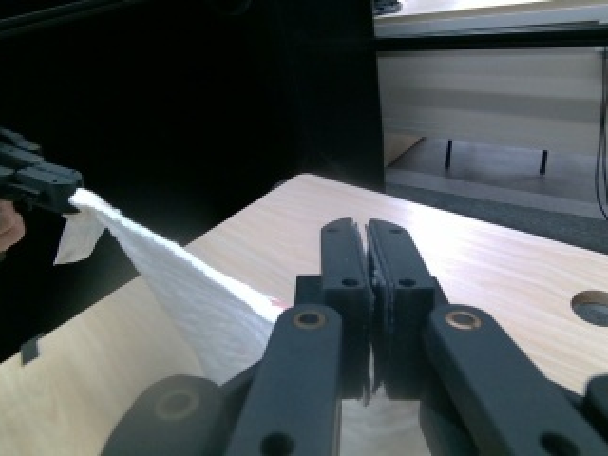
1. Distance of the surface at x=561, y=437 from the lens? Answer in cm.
4.4 centimeters
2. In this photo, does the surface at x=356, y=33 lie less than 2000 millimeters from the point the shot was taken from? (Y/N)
Y
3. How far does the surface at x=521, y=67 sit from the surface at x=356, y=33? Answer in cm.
57.2 centimeters
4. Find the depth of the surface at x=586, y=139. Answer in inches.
51.2 inches
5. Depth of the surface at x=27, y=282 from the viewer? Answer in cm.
108.1 centimeters
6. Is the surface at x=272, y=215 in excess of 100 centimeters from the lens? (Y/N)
N
